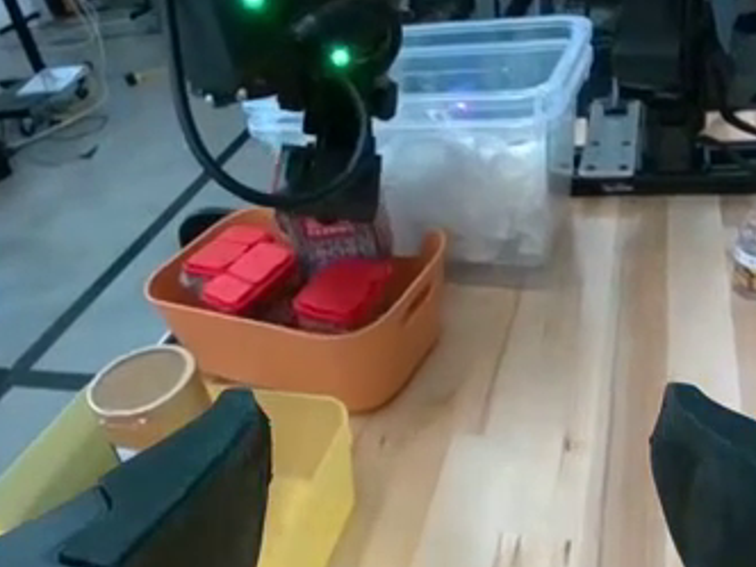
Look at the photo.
Does the lid at (342,292) surpass 8.9 centimetres in width? Reply YES or NO.
NO
If I'm looking through this camera, how far away is the lid at (342,292), in centimetres?
about 50.5 centimetres
Estimate the camera's range to the orange tray at (351,367). Give it in centimetres.
about 50.6 centimetres
How far apart, point to point, are the lid at (342,292) and the yellow tray at (69,458), in centimetres?
about 20.5 centimetres
